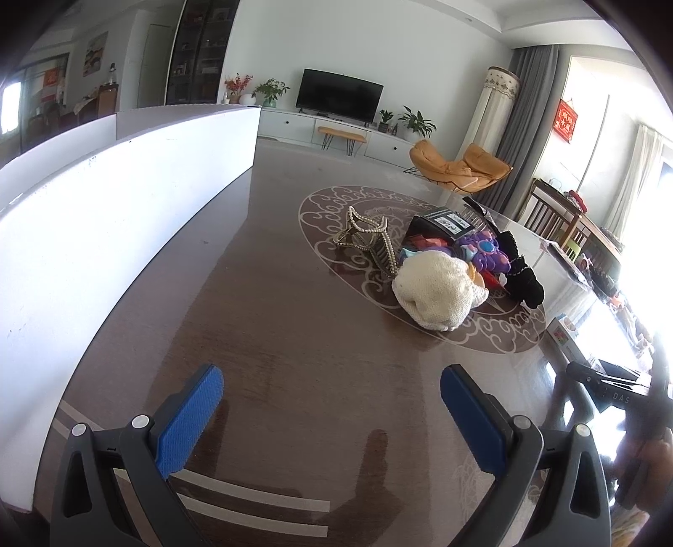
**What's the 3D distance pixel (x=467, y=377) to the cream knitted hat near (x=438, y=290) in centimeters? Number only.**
9.1

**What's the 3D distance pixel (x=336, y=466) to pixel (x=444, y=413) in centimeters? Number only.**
7.6

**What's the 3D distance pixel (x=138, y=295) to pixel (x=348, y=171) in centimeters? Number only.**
41.7

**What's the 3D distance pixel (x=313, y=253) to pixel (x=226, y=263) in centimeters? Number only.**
7.5

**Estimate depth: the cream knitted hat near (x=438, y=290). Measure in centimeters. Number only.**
17.2

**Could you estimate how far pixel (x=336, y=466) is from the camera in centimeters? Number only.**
10.4

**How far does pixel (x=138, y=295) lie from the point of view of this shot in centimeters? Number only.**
14.4

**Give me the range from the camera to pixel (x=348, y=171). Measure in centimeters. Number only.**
44.9

